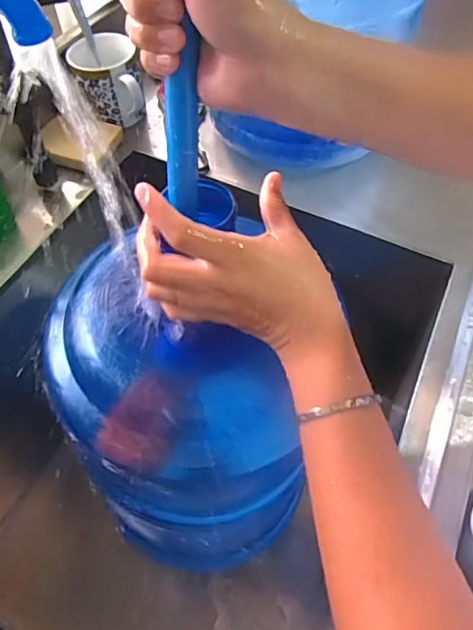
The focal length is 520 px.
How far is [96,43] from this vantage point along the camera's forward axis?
2.171 feet

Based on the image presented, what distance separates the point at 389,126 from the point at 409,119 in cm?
1.2

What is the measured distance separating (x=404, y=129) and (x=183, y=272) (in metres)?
0.156

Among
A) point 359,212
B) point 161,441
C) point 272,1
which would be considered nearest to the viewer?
point 272,1

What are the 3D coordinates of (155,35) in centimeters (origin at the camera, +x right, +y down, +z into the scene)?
(-4.4, -15.2, 26.2)

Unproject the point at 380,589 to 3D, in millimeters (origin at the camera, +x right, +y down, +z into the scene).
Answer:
(72, 136, 289)

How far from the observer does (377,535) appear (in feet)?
0.990

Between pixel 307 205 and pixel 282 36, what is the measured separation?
1.192ft

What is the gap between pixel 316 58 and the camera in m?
0.257

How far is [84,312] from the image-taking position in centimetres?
41.1

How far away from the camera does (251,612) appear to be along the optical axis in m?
0.723

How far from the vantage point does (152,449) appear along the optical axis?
387 mm

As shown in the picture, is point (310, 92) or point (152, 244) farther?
point (152, 244)

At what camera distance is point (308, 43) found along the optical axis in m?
0.257

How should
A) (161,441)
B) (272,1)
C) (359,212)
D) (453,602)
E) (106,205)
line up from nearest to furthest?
1. (272,1)
2. (453,602)
3. (106,205)
4. (161,441)
5. (359,212)

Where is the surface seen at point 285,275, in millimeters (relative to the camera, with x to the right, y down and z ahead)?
(31, -27, 331)

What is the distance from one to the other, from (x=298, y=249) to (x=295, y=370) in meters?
0.078

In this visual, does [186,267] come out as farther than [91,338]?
No

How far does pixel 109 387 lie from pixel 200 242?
14.6 cm

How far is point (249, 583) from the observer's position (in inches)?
29.12

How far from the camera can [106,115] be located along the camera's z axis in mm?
664

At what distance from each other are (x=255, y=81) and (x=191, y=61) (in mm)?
46

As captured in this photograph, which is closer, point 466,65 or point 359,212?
point 466,65
